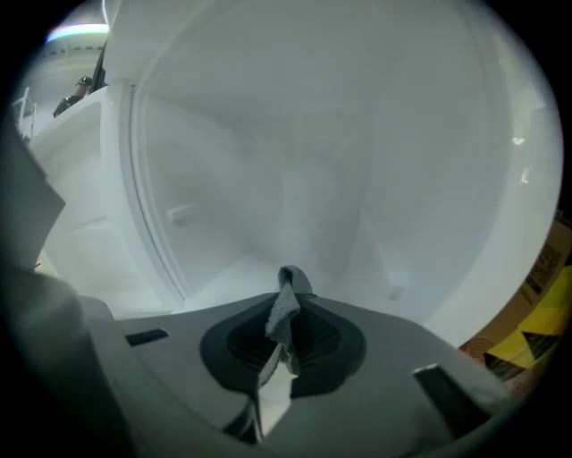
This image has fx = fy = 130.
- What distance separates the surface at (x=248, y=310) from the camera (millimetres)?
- 72 mm
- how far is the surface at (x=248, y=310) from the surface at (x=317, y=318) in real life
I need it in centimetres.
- 4.1 cm
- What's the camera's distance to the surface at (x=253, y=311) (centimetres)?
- 7.2 cm
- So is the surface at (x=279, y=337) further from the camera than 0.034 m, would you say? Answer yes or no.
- Yes
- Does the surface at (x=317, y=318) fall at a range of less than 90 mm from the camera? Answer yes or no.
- Yes
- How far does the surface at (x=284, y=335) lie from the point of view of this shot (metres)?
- 0.081 m
